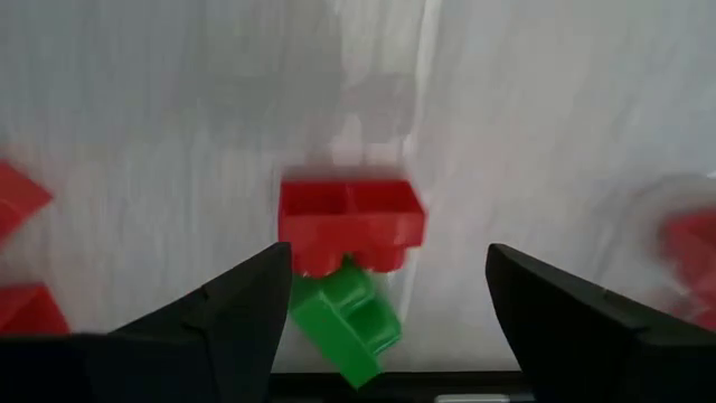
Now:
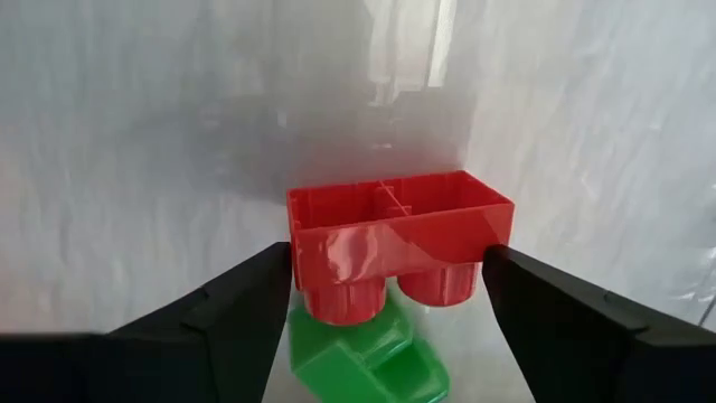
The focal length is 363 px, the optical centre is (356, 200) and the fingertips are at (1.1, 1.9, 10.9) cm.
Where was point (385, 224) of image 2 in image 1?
[341, 219]
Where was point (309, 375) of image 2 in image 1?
[301, 319]
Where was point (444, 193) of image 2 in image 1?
[389, 194]
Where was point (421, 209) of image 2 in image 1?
[369, 208]
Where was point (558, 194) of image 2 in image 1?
[482, 194]
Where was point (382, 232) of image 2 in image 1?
[339, 224]
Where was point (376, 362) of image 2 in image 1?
[347, 311]
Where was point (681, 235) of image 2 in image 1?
[579, 224]
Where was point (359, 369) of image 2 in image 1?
[336, 317]
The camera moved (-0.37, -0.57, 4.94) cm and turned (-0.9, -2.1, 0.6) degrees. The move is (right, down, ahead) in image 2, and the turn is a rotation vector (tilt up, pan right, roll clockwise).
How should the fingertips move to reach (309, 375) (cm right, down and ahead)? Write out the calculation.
Same point in image 1: (301, 319)
Lens distortion: small
With the camera's turn undone = (301, 319) rotated by (0.9, 2.1, -0.6) degrees = (316, 313)
Parallax in y = 313 - 375 = -62 px
Pixels from centre = 313 - 200 = 113 px
Depth = (focal length * move down - pixels from centre * move ahead) / parallax = (363 * (-0.57) - 113 * 4.94) / (-62) = (-206.91 - 558.22) / (-62) = -765.13 / (-62) = 12.3 cm
Right of the camera = (x - centre x) * depth / focal length = (309 - 356) * 12.3 / 363 = -1.6 cm
Down from the camera = (y - centre y) * depth / focal length = (375 - 200) * 12.3 / 363 = 5.9 cm
Offset = (right, down, depth) - fingertips = (-1.6, 5.9, 12.3) - (1.1, 1.9, 10.9) = (-2.7, 4.0, 1.4) cm
Between the fingers? no
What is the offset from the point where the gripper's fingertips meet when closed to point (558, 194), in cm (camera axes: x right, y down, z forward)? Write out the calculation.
Same point in image 1: (482, 194)
Lens distortion: small
With the camera's turn undone = (482, 194) rotated by (0.9, 2.1, -0.6) degrees = (497, 187)
Parallax in x = 497 - 558 = -61 px
Pixels from centre = 497 - 356 = 141 px
Depth = (focal length * move right - pixels from centre * move ahead) / parallax = (363 * (-0.37) - 141 * 4.94) / (-61) = (-134.31 - 696.54) / (-61) = -830.85 / (-61) = 13.6 cm
Right of the camera = (x - centre x) * depth / focal length = (558 - 356) * 13.6 / 363 = 7.6 cm
Down from the camera = (y - centre y) * depth / focal length = (194 - 200) * 13.6 / 363 = -0.2 cm
Offset = (right, down, depth) - fingertips = (7.6, -0.2, 13.6) - (1.1, 1.9, 10.9) = (6.5, -2.1, 2.7) cm
Between the fingers? no
